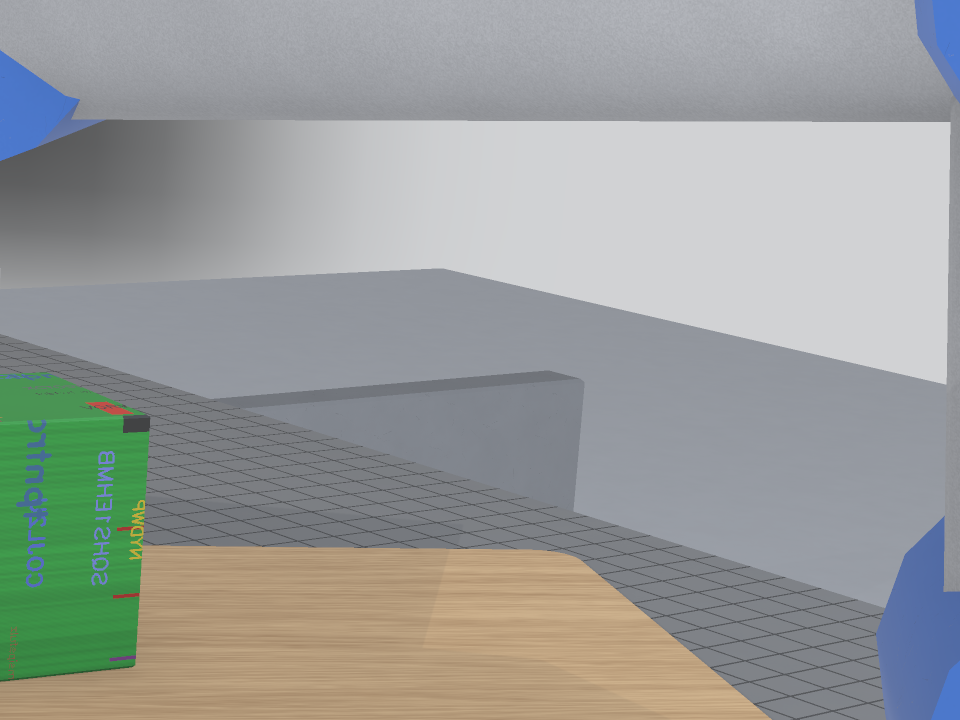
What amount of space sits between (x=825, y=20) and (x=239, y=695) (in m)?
0.385

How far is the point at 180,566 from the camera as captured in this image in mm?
949

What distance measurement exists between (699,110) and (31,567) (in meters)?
0.347

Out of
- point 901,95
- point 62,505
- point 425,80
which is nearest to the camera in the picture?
point 901,95

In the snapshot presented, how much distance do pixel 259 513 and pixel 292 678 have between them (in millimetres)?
219

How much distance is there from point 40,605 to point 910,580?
35.3 cm

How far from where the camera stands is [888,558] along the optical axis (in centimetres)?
428.3

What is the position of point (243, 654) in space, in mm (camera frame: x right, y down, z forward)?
(-73, 91, 849)

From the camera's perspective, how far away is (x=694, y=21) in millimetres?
498

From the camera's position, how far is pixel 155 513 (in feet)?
3.374

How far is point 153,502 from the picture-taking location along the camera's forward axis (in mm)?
1046

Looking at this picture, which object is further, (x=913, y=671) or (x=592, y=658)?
(x=592, y=658)

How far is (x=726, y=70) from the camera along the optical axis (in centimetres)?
50.2

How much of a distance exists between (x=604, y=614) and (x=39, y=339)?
15.635 ft

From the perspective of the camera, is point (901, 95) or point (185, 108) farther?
point (185, 108)

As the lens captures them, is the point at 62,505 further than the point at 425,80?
Yes

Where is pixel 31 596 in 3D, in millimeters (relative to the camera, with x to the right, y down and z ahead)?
(-131, 69, 801)

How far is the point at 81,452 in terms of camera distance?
0.802 meters

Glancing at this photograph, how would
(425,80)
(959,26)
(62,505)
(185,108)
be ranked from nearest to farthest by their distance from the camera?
1. (959,26)
2. (425,80)
3. (185,108)
4. (62,505)

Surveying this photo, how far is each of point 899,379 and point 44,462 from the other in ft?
17.300

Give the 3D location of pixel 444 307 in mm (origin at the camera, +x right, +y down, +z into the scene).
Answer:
(-84, -124, 6460)

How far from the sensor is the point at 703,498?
4608 mm

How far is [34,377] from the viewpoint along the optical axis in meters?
0.856
